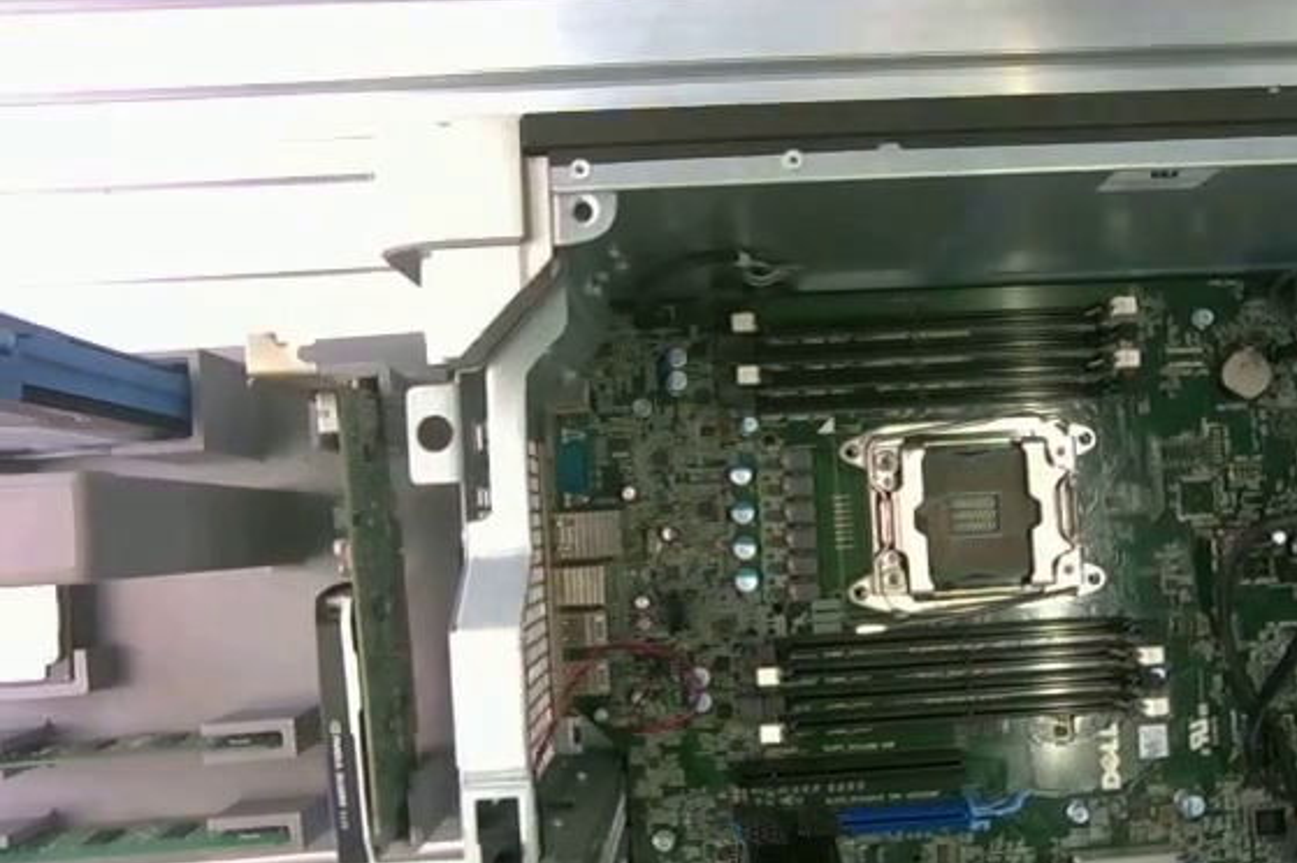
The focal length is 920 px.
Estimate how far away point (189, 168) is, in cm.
38.0
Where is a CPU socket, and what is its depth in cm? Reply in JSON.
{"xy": [966, 513], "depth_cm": 36.1}
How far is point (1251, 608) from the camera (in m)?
0.36
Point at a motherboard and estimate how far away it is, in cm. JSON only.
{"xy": [699, 539], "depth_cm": 36.1}
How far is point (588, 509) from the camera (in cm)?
34.0
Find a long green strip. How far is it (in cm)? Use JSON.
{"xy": [370, 588], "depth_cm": 30.5}
